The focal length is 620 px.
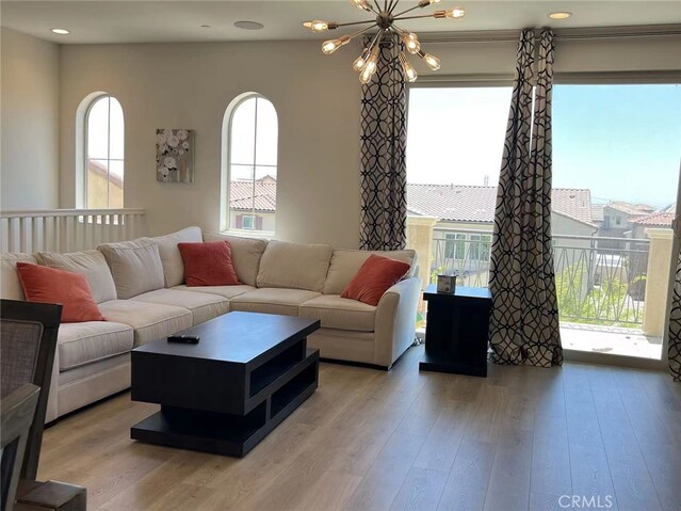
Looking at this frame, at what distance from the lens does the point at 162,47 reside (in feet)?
19.9

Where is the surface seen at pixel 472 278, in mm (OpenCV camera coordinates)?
(1244, 221, 5815)

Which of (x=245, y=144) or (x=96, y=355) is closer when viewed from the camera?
(x=96, y=355)

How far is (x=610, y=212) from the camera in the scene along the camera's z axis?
5.11 metres

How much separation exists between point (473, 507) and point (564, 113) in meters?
3.59

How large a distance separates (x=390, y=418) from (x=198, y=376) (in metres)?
1.20

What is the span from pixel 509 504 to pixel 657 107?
3.65 meters

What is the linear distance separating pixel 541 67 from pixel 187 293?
331 centimetres

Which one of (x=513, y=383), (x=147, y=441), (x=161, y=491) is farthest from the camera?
(x=513, y=383)

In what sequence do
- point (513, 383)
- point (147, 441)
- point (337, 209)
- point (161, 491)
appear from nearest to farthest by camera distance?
point (161, 491)
point (147, 441)
point (513, 383)
point (337, 209)

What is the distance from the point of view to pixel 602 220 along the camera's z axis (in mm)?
5143

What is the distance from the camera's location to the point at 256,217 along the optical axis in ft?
20.3

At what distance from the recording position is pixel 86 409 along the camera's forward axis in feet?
11.7

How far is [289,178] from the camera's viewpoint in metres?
5.78

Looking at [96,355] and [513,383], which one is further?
[513,383]

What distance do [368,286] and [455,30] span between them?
87.9 inches

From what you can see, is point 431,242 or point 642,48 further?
point 431,242

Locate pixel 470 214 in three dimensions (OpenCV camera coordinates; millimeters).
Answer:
(1175, -366, 5581)

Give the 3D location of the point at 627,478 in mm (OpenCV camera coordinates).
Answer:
(1358, 1055, 2925)

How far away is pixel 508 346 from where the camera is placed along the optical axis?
5.02m

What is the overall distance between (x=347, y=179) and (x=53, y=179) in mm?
3135

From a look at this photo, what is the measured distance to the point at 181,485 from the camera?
8.83 ft

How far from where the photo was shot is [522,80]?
4925 mm
